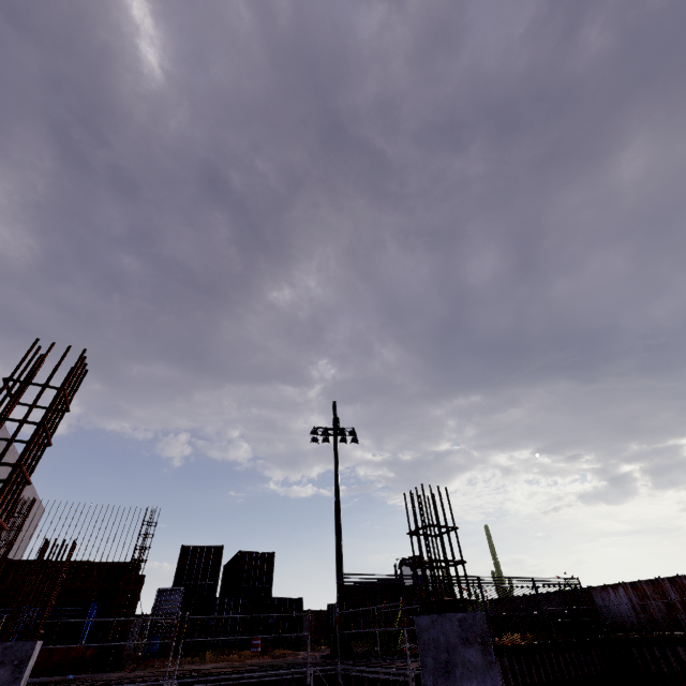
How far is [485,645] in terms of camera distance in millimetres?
3920

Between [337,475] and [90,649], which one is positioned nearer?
[90,649]

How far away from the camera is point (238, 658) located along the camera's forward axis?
15195 mm

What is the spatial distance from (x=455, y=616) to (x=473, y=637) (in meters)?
0.28

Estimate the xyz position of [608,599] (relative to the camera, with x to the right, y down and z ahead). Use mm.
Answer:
(15686, 15179, 20281)

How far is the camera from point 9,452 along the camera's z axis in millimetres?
23609

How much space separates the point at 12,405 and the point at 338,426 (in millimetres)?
16792

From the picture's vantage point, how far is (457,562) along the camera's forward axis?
443cm

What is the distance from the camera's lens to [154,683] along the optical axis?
28.8 feet

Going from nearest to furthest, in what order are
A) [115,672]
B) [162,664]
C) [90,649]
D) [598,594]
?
[90,649] < [115,672] < [162,664] < [598,594]

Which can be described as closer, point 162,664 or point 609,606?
point 162,664

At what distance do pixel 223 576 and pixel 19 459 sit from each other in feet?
93.0

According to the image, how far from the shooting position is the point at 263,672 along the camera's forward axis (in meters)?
9.84

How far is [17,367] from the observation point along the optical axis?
3.51 metres

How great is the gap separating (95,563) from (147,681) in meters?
7.74

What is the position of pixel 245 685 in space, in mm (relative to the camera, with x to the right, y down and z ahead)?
(-3053, 10780, 10797)

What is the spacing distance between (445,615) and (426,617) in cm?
36

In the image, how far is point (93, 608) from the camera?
38.2 ft

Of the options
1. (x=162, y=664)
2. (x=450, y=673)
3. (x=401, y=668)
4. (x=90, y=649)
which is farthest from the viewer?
(x=162, y=664)

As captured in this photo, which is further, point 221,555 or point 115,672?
point 221,555

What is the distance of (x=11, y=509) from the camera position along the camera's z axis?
3188 mm

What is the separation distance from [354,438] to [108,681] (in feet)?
43.0

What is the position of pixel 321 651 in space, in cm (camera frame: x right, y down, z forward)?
(-134, 1881, 2094)
